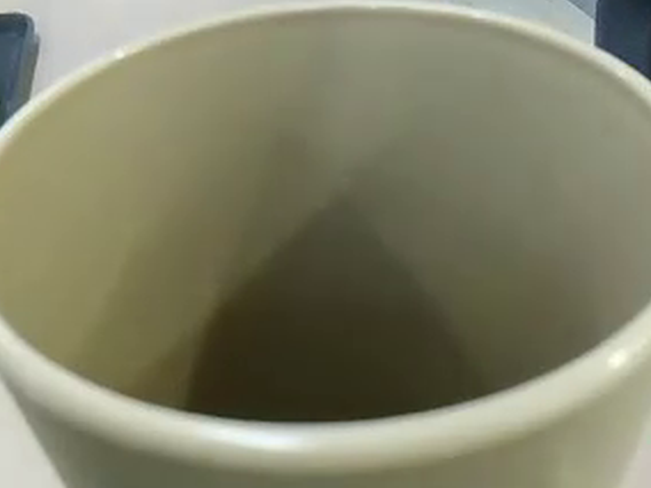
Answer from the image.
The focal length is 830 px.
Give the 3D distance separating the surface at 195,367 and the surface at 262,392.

1.6 cm

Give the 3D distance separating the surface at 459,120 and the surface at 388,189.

1.7 cm

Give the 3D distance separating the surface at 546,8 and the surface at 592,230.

276.7 cm

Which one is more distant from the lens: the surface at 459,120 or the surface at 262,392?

the surface at 262,392

